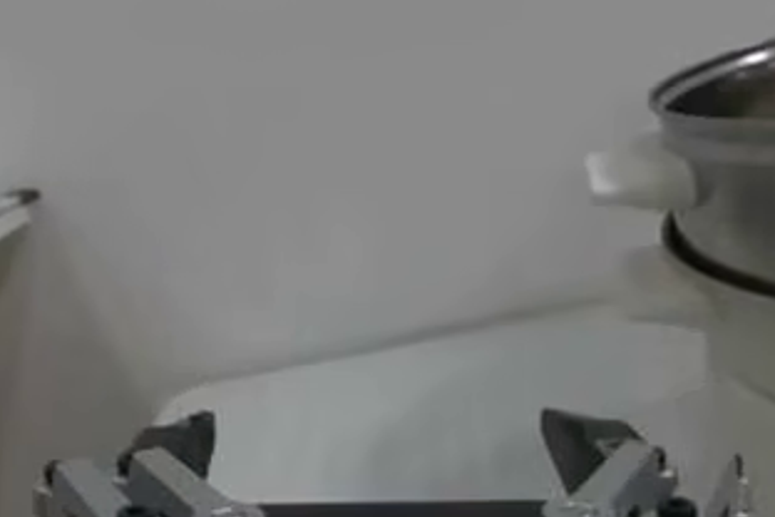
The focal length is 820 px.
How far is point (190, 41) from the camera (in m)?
0.734
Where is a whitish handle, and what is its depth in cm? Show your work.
Position in the image: (642, 180)
Endpoints: (587, 172), (691, 172)
Size in the image = 691 - 587 = 104 px
True size ≈ 5.1 cm
Depth = focal length · true size / size in the image = 820 · 5.1 / 104 = 40.2 cm
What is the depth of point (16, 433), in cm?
86.4
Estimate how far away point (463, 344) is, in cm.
74.6
